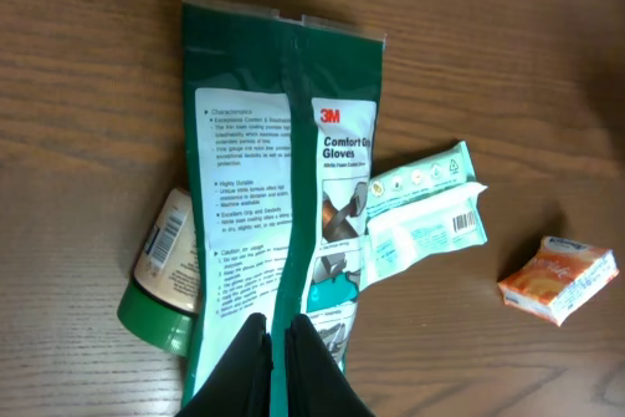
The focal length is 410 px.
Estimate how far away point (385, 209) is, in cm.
29.2
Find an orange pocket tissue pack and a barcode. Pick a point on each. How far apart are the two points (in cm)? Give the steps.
Orange pocket tissue pack: pixel (570, 269), depth ≈ 31.6 cm
Barcode: pixel (164, 243), depth ≈ 22.2 cm
Gap across the image ≈ 29.7 cm
Depth gap = 31.6 - 22.2 = 9.4 cm
Distance = sqrt(gap across the image^2 + depth gap^2) = sqrt(29.7^2 + 9.4^2) = 31.2 cm
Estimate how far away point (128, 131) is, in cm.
26.6
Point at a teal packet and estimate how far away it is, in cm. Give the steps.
Location: (424, 217)
Edge pixels: (400, 167), (431, 254)
Span in the image = sqrt((431 - 400)^2 + (254 - 167)^2) = 92 px
Real span ≈ 7.2 cm
Depth = focal length * real span / span in the image = 410 * 7.2 / 92 = 32.1 cm
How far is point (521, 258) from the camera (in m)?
0.36
